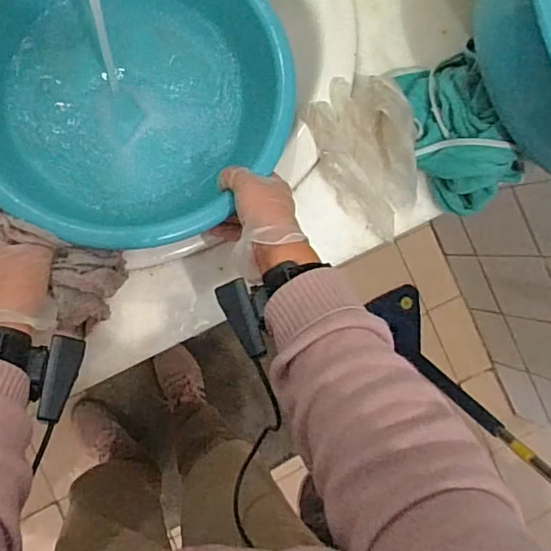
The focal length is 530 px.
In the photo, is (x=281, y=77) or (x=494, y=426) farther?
(x=494, y=426)

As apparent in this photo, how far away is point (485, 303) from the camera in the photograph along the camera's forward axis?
141.5cm

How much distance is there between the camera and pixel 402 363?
1.327 ft

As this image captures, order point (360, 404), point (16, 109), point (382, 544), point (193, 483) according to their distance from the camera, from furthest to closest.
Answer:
point (193, 483) > point (16, 109) > point (360, 404) > point (382, 544)

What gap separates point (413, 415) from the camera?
0.365 meters

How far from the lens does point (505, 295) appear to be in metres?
1.337

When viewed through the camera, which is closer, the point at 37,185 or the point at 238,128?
the point at 37,185

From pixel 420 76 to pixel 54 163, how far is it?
17.28 inches

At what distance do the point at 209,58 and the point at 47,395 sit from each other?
0.418 metres

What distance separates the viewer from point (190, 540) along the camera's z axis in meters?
0.762

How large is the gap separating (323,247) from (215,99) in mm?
222

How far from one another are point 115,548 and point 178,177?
43.7 cm

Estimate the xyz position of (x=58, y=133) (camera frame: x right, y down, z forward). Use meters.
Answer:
(-0.249, -0.163, 0.568)

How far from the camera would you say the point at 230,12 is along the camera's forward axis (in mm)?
588

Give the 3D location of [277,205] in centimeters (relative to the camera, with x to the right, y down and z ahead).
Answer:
(0.1, -6.5, 48.3)

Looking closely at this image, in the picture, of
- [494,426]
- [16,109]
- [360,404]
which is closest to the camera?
[360,404]

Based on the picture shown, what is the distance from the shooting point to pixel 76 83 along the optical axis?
1.892 feet

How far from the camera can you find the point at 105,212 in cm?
57.4

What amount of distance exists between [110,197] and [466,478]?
1.425ft

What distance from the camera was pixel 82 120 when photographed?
1.905 ft

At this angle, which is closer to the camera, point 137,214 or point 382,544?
point 382,544

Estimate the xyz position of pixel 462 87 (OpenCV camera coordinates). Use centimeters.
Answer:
(20.7, -21.2, 60.1)

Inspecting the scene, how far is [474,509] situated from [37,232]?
0.394 m
